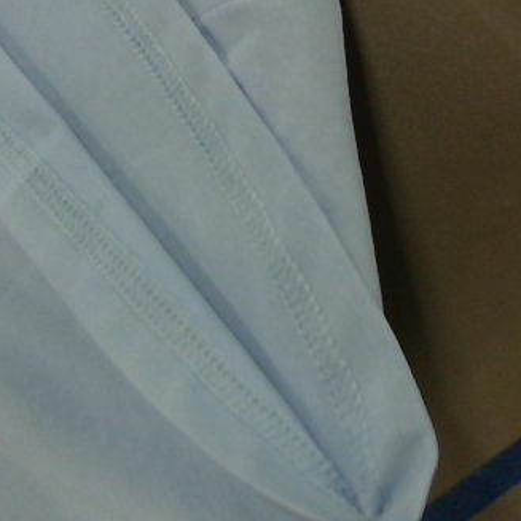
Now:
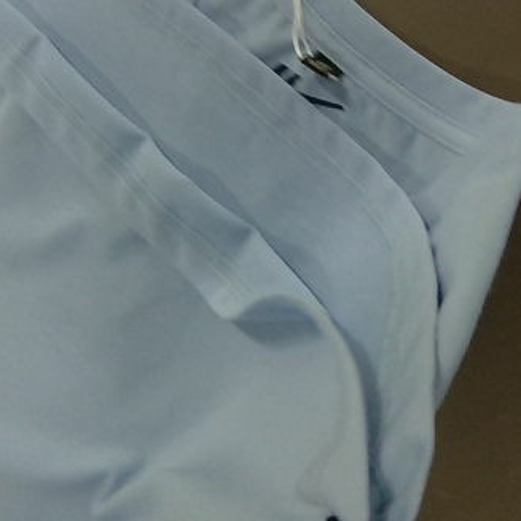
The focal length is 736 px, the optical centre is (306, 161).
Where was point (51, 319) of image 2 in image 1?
out of view
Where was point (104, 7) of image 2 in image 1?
out of view
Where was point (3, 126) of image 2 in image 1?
out of view
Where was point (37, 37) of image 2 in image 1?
out of view
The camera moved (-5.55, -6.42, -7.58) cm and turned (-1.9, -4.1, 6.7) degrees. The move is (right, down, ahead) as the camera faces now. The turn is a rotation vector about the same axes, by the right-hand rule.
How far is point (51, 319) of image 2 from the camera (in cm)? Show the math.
Match in image 1: out of view, so can't triangulate
Depth ≈ 33.0 cm
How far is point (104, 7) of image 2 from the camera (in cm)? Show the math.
Match in image 1: out of view, so can't triangulate
Depth ≈ 33.2 cm
